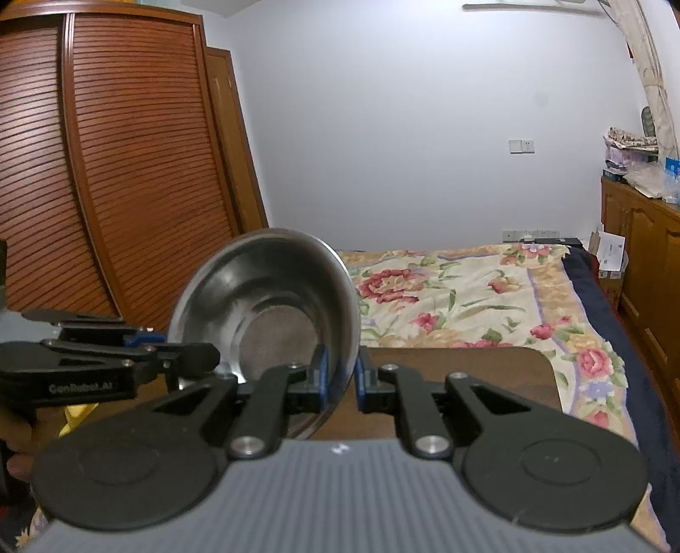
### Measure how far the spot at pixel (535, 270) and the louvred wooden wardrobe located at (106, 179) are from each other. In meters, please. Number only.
1.50

